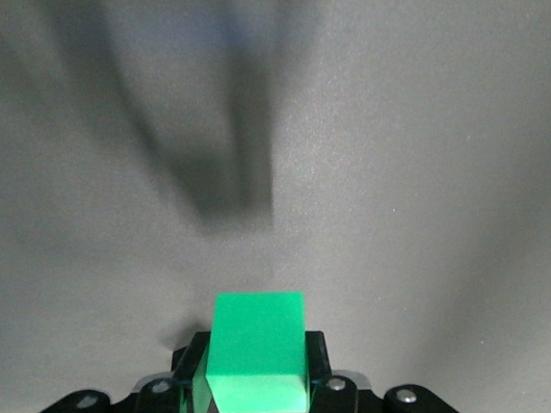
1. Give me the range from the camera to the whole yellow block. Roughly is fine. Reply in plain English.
This photo doesn't show any whole yellow block.
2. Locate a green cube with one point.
<257, 352>
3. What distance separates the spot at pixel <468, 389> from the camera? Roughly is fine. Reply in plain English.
The spot at pixel <468, 389> sits about 36 cm away.
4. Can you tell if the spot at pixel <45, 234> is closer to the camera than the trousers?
I'd need a view that shows the trousers, and this one doesn't.
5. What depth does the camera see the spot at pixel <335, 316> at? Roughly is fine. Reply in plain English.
Around 26 cm.
